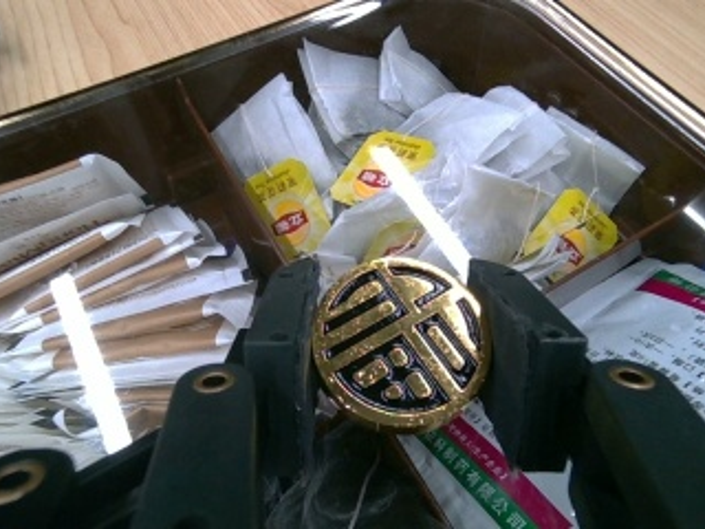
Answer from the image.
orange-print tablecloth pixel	not in the image
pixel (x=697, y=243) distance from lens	15.5 centimeters
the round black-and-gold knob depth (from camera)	8.9 centimeters
